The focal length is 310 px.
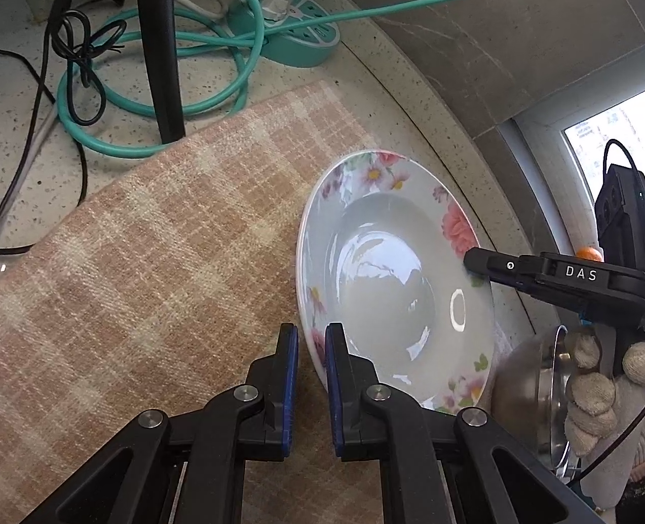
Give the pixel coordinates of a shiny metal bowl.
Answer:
(525,380)

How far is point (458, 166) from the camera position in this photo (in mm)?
348

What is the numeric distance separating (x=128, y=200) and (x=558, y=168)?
530mm

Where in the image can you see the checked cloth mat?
[140,270]

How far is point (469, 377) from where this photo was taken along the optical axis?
19.1 cm

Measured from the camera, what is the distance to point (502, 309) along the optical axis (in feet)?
1.205

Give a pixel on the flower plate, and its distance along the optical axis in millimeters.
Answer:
(382, 279), 194 millimeters

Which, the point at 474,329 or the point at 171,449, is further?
the point at 474,329

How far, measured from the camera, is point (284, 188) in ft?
0.567

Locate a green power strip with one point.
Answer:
(302, 31)

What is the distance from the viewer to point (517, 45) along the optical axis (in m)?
0.219

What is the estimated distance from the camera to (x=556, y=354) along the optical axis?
0.249 metres

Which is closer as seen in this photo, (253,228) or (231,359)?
(231,359)

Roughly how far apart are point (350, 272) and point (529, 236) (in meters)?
0.322

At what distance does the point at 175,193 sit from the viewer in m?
0.133

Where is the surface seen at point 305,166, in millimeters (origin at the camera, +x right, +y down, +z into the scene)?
(-10, -59, 186)

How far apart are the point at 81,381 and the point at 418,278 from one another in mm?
208

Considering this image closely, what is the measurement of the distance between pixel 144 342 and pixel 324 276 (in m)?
0.092

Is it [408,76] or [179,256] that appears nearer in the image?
[179,256]

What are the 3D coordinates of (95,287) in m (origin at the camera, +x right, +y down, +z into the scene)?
(-0.096, 0.011, 0.106)

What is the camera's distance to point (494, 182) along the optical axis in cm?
33.3
